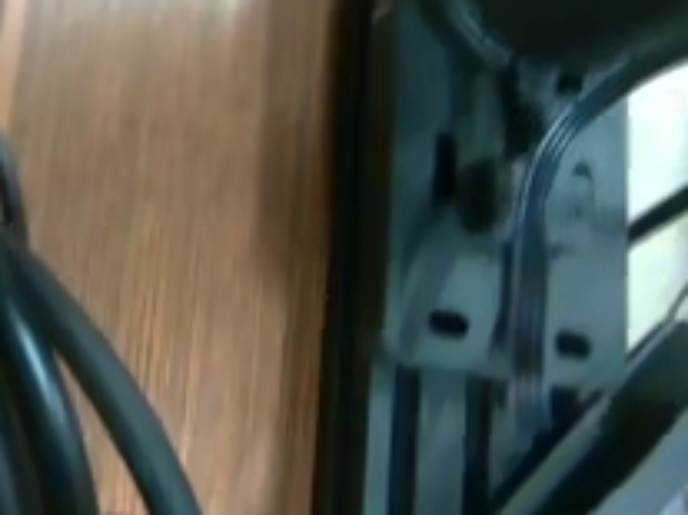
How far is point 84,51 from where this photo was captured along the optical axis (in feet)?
0.758

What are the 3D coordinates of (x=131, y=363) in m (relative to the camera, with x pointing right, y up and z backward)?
(-0.045, -0.023, -0.228)

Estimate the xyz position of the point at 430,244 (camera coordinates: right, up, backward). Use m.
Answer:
(0.017, 0.003, -0.246)

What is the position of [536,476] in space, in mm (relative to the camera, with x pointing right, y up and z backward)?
(39, -47, -253)

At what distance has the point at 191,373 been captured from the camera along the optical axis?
237 millimetres

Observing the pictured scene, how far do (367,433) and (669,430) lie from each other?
6.3 cm

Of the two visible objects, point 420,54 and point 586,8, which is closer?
point 586,8

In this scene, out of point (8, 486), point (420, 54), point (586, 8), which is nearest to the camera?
point (8, 486)

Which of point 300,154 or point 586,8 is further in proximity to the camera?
point 300,154

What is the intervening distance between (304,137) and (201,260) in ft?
0.137

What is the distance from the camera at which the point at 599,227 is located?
0.273 m

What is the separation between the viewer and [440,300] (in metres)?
0.245

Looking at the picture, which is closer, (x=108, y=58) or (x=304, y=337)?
(x=108, y=58)

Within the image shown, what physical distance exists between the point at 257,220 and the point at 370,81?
0.041 m

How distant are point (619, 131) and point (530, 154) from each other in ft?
0.106

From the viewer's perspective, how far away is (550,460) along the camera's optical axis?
256mm

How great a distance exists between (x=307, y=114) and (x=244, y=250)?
0.038 m

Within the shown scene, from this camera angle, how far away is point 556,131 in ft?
0.866

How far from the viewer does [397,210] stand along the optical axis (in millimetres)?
242

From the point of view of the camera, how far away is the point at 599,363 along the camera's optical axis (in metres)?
0.269

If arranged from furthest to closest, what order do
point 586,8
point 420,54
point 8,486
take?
point 420,54
point 586,8
point 8,486

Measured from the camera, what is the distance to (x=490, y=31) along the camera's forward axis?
24.8cm

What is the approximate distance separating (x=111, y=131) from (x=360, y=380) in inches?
3.03
